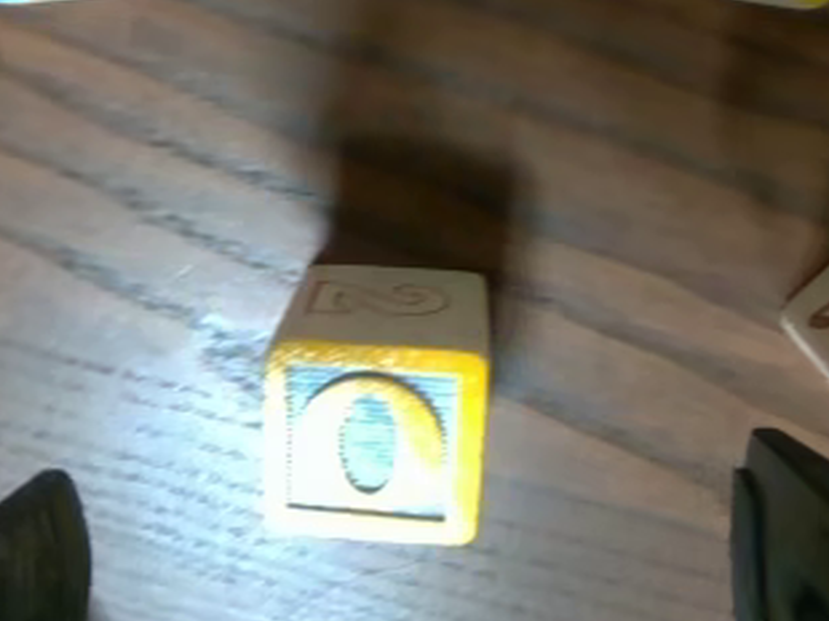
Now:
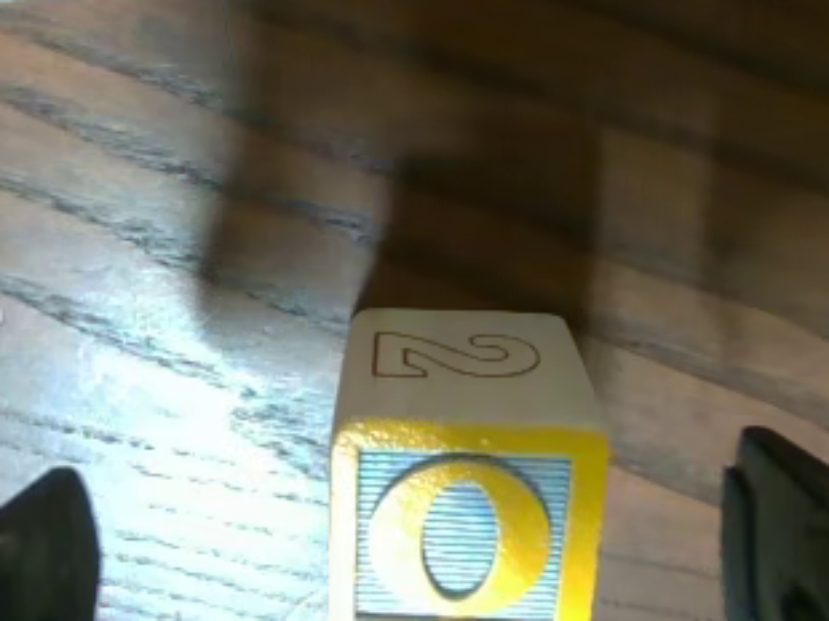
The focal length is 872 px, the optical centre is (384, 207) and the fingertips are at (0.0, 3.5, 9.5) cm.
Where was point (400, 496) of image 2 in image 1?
[320, 405]
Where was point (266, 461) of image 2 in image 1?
[234, 394]
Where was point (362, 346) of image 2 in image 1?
[305, 291]
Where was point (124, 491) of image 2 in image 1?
[117, 415]
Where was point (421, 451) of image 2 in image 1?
[336, 368]
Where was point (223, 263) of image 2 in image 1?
[199, 223]
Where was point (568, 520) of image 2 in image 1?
[455, 430]
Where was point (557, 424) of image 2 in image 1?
[448, 350]
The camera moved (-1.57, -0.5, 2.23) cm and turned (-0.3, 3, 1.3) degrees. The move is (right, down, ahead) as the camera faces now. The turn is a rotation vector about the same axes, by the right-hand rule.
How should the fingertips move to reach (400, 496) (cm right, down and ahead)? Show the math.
Same point in image 1: (320, 405)
Lens distortion: small
Without the rotation = (320, 405) rotated by (0.3, -3, -1.3) degrees = (278, 403)
Disparity in x = 278 - 400 = -122 px
Pixels from centre = 278 - 384 = -106 px
Depth = (focal length × move right - pixels from centre × move ahead) / disparity = (872 × (-1.57) - (-106) × 2.23) / (-122) = (-1369.04 - (-236.38)) / (-122) = -1132.66 / (-122) = 9.3 cm
Right of the camera = (x - centre x) × depth / focal length = (400 - 384) × 9.3 / 872 = 0.2 cm
Down from the camera = (y - centre y) × depth / focal length = (496 - 207) × 9.3 / 872 = 3.1 cm
From the fingertips = (right, down, depth) - fingertips = (0.2, 3.1, 9.3) - (0.0, 3.5, 9.5) = (0.2, -0.4, -0.2) cm
Would closing now pinch that exact spot? yes
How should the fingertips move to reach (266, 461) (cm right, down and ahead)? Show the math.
Same point in image 1: (234, 394)
Lens distortion: small
Without the rotation = (234, 394) rotated by (0.3, -3, -1.3) degrees = (191, 395)
Disparity in x = 191 - 266 = -75 px
Pixels from centre = 191 - 384 = -193 px
Depth = (focal length × move right - pixels from centre × move ahead) / disparity = (872 × (-1.57) - (-193) × 2.23) / (-75) = (-1369.04 - (-430.39)) / (-75) = -938.65 / (-75) = 12.5 cm
Right of the camera = (x - centre x) × depth / focal length = (266 - 384) × 12.5 / 872 = -1.7 cm
Down from the camera = (y - centre y) × depth / focal length = (461 - 207) × 12.5 / 872 = 3.6 cm
From the fingertips = (right, down, depth) - fingertips = (-1.7, 3.6, 12.5) - (0.0, 3.5, 9.5) = (-1.7, 0.1, 3.0) cm
Would closing now pinch that exact spot? no
